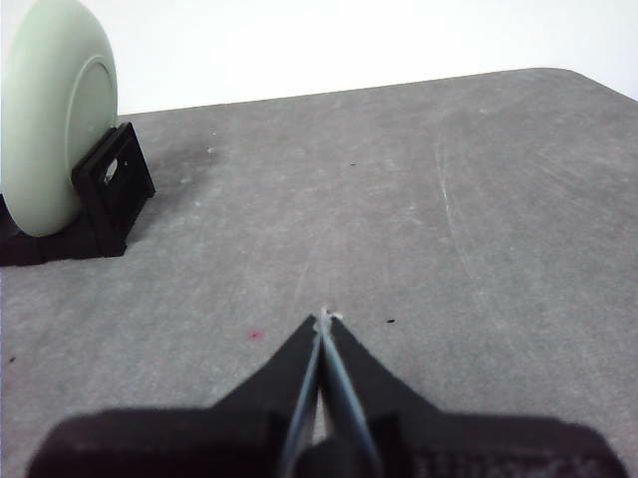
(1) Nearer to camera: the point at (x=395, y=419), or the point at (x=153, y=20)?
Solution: The point at (x=395, y=419).
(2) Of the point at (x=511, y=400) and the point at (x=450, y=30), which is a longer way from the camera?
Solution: The point at (x=450, y=30).
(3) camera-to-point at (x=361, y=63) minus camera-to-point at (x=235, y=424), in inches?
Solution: 25.1 in.
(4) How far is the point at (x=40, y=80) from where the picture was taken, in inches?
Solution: 11.5 in.
